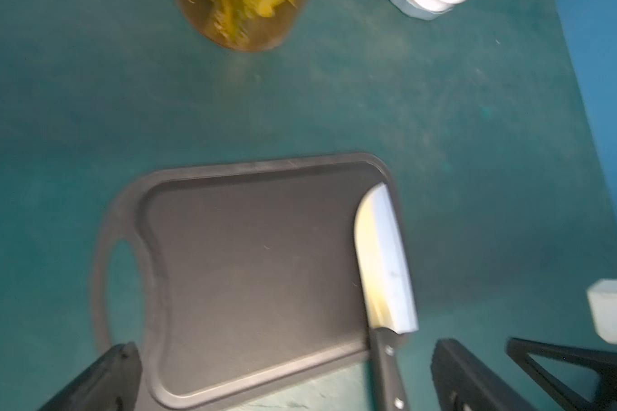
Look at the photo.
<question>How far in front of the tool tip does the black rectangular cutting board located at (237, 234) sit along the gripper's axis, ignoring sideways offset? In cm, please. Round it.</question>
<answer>Roughly 17 cm ahead of the tips.</answer>
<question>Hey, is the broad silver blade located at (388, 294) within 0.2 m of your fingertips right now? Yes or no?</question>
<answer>no</answer>
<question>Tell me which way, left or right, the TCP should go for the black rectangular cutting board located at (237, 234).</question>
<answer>left</answer>
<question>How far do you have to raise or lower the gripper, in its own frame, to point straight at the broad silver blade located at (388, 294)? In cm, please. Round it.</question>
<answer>The up/down move of the end effector in its own frame that lines it up with the broad silver blade located at (388, 294) is 18 cm down.</answer>
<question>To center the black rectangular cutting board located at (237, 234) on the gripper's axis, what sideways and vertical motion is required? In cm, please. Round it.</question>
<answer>You'd move 5 cm to the left and 10 cm down.</answer>
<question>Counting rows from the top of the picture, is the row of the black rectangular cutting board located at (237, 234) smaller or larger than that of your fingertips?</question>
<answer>The row number is smaller for the black rectangular cutting board located at (237, 234).</answer>
